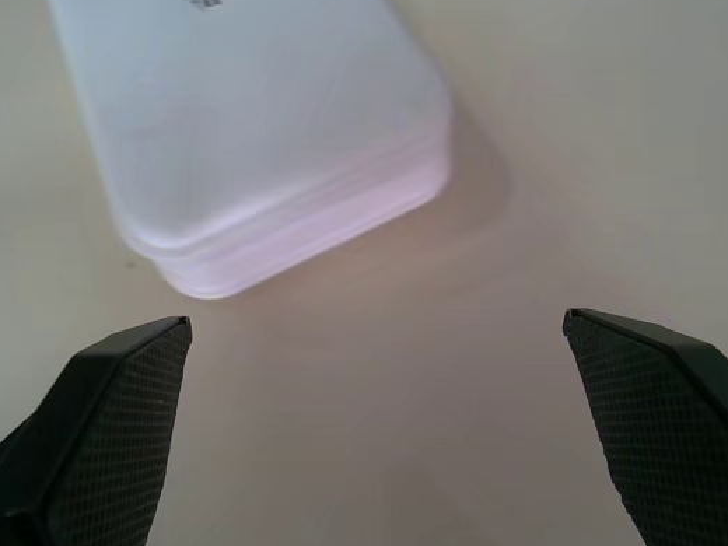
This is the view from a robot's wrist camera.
**Question:** Give the depth of the surface at x=86, y=461 relative to the camera. In cm, please.
**Answer:** 5.9

**Question:** At what distance from the camera does the surface at x=282, y=298 appear (cm)?
**Answer:** 14.5

**Question:** Give me the depth of the surface at x=94, y=361. In cm, please.
**Answer:** 6.9

**Question:** how far is it the surface at x=60, y=444 to the surface at x=321, y=154
In cm, please.
**Answer:** 8.0

**Question:** the depth at the surface at x=321, y=154 (cm)?
**Answer:** 12.0

**Question:** Camera distance of the surface at x=256, y=213 (cm)?
**Answer:** 11.9

**Question:** Tell me the distance between the surface at x=282, y=298 and the surface at x=683, y=340. In cm, please.
**Answer:** 9.5

